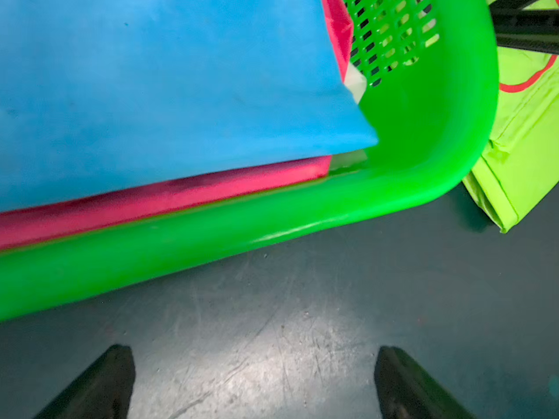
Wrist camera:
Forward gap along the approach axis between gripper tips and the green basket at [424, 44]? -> approx. 9.3 cm
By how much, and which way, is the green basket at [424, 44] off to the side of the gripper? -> right: 8.0 cm
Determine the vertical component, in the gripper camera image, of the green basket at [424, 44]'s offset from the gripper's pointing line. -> up: 8.7 cm
